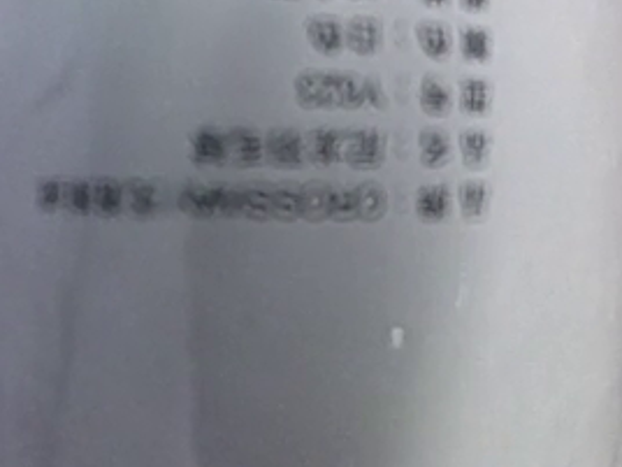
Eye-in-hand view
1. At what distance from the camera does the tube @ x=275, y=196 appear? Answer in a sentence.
Looking through the camera, the tube @ x=275, y=196 is about 1.8 inches away.
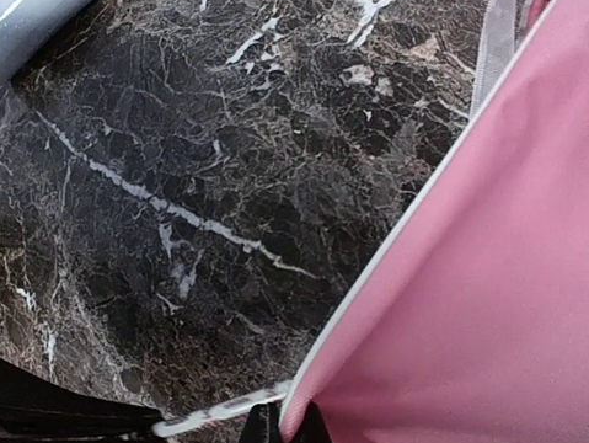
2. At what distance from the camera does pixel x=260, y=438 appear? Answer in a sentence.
Looking through the camera, pixel x=260, y=438 is about 3.0 inches away.
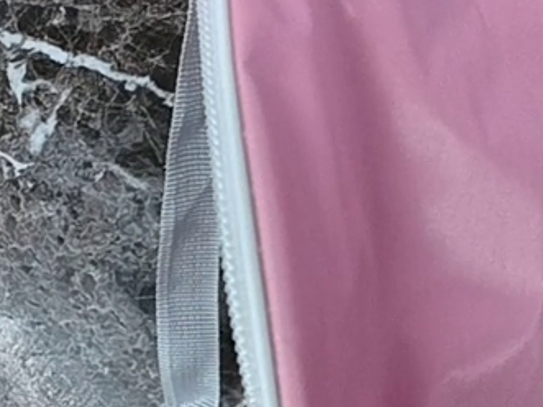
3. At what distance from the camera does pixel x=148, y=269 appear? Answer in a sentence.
Looking through the camera, pixel x=148, y=269 is about 7.5 inches away.
